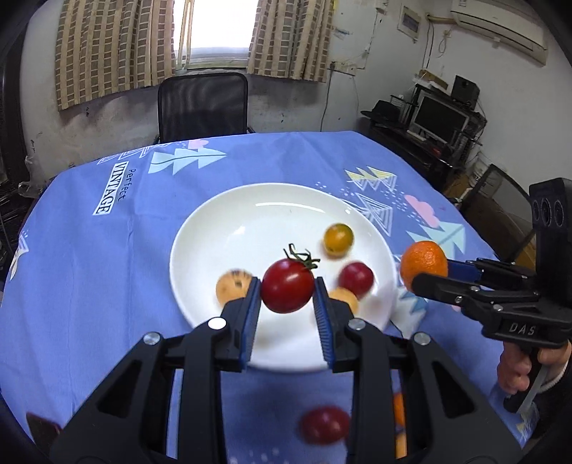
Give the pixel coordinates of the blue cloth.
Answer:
[89,268]

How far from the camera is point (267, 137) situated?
508 mm

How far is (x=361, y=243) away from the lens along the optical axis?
0.285m

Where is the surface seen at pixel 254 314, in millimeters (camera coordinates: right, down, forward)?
(-14, 41, 95)

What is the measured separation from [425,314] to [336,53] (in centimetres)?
149.4

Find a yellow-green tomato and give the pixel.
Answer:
[338, 239]

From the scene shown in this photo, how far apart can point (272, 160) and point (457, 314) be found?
0.436 meters

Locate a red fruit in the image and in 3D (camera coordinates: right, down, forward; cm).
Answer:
(356, 277), at (7.2, 5.2, 21.1)

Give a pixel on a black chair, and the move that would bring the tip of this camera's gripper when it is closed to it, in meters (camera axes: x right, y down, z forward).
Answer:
[203, 105], offset (-0.378, -0.589, 0.717)

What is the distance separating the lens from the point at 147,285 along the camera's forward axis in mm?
206

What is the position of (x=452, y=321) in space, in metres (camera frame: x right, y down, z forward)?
(0.230, 0.131, 0.218)

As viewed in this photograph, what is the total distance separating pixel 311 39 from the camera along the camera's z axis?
2.745 feet

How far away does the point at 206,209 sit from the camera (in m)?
0.269

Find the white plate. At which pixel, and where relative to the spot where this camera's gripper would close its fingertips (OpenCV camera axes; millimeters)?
(250,221), offset (-47, -41, 165)

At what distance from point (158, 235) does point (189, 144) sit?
268 millimetres

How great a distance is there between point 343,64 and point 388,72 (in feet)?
1.359

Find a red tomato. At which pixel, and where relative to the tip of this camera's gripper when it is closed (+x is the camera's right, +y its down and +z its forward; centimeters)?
(286, 286), offset (0.1, -0.5, -2.4)

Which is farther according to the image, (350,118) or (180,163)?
(350,118)

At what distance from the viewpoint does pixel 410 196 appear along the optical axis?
0.418 meters

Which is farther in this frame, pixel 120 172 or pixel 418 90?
pixel 418 90

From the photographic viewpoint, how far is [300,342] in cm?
18.9

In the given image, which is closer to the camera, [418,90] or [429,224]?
[429,224]

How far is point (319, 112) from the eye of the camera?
1.328m
